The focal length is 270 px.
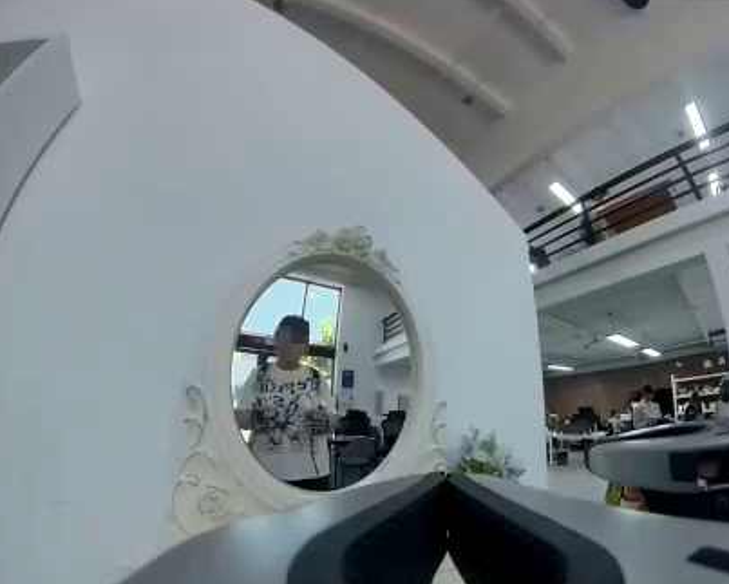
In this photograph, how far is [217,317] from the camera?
576mm

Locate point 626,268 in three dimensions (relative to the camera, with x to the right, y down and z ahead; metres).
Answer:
(2.606, -0.375, 1.999)

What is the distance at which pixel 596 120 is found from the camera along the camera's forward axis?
2768mm

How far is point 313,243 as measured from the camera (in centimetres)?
70.1

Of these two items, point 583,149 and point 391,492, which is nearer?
point 391,492

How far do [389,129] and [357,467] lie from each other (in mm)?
1155

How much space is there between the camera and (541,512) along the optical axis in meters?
0.05

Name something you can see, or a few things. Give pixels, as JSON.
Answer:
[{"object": "mirror", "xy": [317, 376]}]

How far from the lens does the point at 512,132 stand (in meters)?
3.91

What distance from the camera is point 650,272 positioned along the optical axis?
177.6 cm

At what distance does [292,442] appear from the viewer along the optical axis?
1.812 ft

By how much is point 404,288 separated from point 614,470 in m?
0.67

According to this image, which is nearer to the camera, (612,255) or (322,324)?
(322,324)

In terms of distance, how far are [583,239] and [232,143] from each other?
11.759 ft

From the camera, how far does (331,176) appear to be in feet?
2.69

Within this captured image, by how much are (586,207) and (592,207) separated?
0.595 feet

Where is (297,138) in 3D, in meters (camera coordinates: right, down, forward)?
(-0.216, -0.463, 0.826)

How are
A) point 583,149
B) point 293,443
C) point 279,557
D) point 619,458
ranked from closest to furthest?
point 279,557
point 619,458
point 293,443
point 583,149
